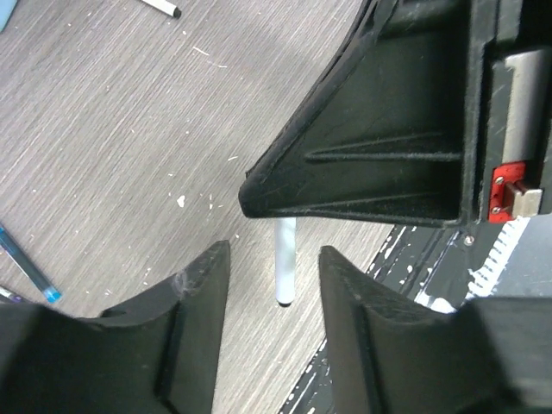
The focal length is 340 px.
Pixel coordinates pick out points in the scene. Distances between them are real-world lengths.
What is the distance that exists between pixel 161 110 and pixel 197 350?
0.288m

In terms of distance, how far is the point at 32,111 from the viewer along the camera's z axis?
310 millimetres

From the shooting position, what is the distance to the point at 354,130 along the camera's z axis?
0.111 meters

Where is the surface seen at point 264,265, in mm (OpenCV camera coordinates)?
(-12, 55, 329)

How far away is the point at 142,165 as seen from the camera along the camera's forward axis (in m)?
0.320

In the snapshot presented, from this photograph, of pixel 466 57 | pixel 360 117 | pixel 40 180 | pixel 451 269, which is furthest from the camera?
pixel 451 269

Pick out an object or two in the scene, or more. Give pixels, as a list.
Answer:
- white pen (285,263)

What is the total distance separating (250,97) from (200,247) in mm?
158

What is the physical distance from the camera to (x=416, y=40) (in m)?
0.092

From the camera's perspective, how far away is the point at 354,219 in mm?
124

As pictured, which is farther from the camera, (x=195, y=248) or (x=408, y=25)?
(x=195, y=248)

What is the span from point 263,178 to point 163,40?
0.281 meters

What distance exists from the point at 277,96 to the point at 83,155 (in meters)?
0.196

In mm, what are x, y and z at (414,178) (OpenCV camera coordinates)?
(47, -10, 115)

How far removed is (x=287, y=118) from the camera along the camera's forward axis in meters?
0.345

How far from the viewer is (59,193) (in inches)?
12.08

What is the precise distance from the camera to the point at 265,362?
1.051 feet
